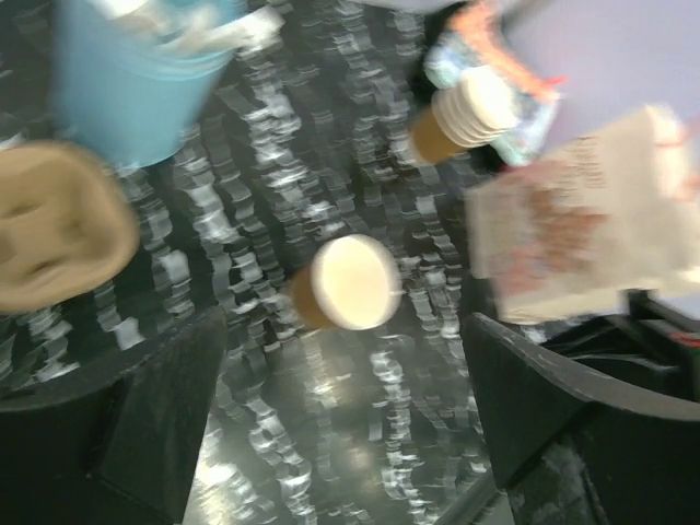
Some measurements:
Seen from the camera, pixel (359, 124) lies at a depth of 59.2 centimeters.
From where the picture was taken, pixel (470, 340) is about 14.4 centimeters away.
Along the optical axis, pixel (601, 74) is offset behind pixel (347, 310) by 42.2 centimeters.
